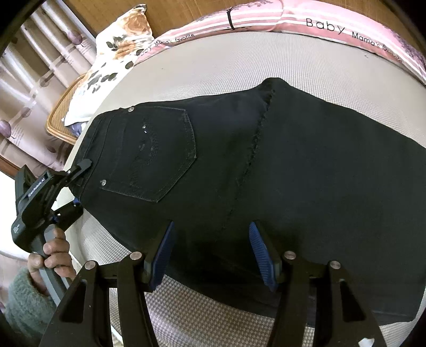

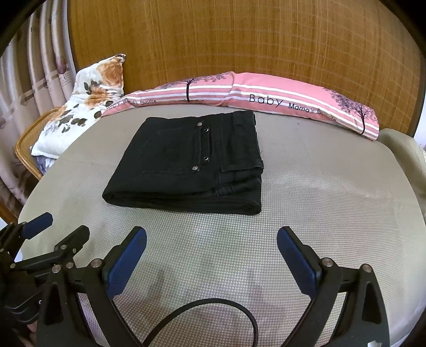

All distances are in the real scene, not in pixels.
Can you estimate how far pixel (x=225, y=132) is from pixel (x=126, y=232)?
0.230 meters
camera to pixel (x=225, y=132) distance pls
0.279 meters
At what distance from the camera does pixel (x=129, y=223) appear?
0.221 meters
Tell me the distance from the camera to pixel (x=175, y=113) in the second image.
0.453 meters
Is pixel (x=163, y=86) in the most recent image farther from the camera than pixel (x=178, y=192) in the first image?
yes
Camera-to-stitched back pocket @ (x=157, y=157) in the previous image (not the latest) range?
0.185 meters
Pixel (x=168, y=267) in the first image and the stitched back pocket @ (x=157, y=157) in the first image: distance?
0.122 meters
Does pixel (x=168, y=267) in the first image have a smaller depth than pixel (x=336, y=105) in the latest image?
yes
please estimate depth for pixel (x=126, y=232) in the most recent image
0.210 meters
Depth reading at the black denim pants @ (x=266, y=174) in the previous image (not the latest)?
0.138 meters
